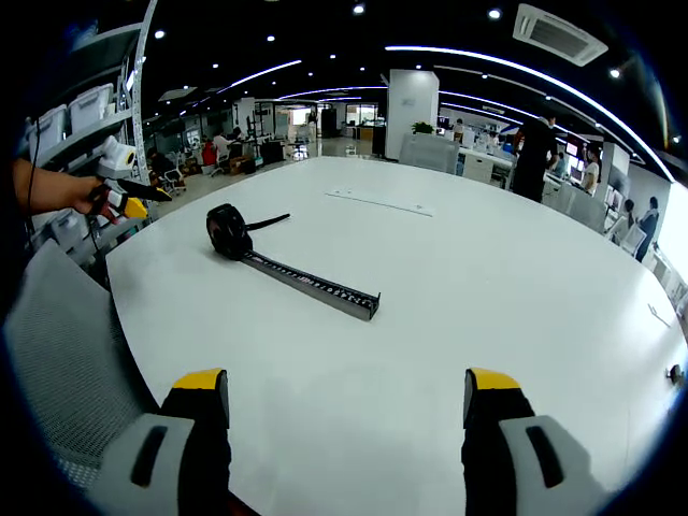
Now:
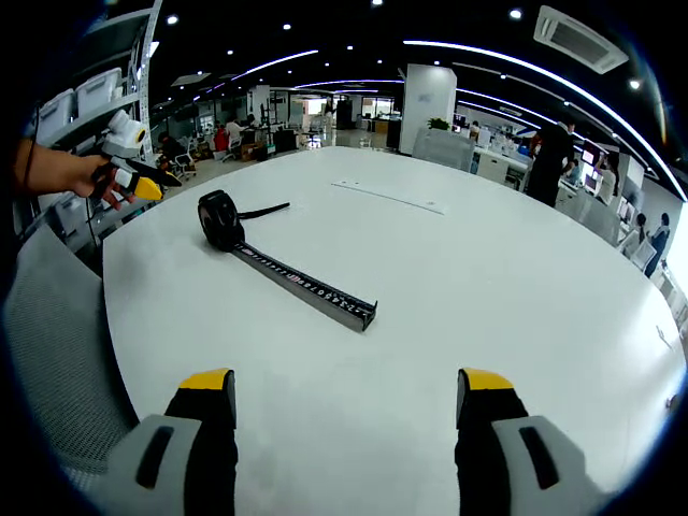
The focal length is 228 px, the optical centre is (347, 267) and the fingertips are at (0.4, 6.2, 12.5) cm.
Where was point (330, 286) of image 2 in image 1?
[337, 284]
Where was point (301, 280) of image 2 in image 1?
[311, 280]
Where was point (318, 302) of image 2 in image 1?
[327, 298]
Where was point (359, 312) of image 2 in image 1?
[365, 304]
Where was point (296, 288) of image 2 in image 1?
[306, 288]
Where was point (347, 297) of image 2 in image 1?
[354, 292]
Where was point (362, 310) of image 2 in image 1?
[368, 301]
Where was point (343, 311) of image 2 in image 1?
[351, 303]
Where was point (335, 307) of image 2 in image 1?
[344, 301]
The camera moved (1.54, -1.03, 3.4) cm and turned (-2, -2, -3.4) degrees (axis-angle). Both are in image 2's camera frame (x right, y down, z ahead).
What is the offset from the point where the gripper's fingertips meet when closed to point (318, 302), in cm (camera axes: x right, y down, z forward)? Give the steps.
Same point in image 1: (327, 298)
Lens distortion: small
Corrected for the turn = (327, 298) rotated by (2, 2, 3.4) degrees = (334, 289)
Disparity in x = 334 - 318 = 16 px
Pixels from centre = 334 - 347 = -13 px
Depth = (focal length · move right - pixels from centre · move ahead) / disparity = (228 · 1.54 - (-13) · 3.4) / 16 = (351.12 - (-44.2)) / 16 = 395.32 / 16 = 24.7 cm
Right of the camera = (x - centre x) · depth / focal length = (318 - 347) · 24.7 / 228 = -3.1 cm
Down from the camera = (y - centre y) · depth / focal length = (302 - 267) · 24.7 / 228 = 3.8 cm
Offset = (right, down, depth) - fingertips = (-3.1, 3.8, 24.7) - (0.4, 6.2, 12.5) = (-3.5, -2.4, 12.2) cm
Between the fingers? no
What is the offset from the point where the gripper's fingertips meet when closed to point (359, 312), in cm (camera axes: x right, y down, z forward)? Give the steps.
Same point in image 1: (365, 304)
Lens distortion: small
Corrected for the turn = (365, 304) rotated by (2, 2, 3.4) degrees = (371, 297)
Disparity in y = 297 - 312 = -15 px
Pixels from centre = 297 - 267 = 30 px
Depth = (focal length · move down - pixels from centre · move ahead) / disparity = (228 · (-1.03) - 30 · 3.4) / (-15) = (-234.84 - 102) / (-15) = -336.84 / (-15) = 22.5 cm
Right of the camera ≈ 1.2 cm
Down from the camera ≈ 4.6 cm
Offset = (right, down, depth) - fingertips = (1.2, 4.6, 22.5) - (0.4, 6.2, 12.5) = (0.8, -1.6, 10.0) cm
Between the fingers? no
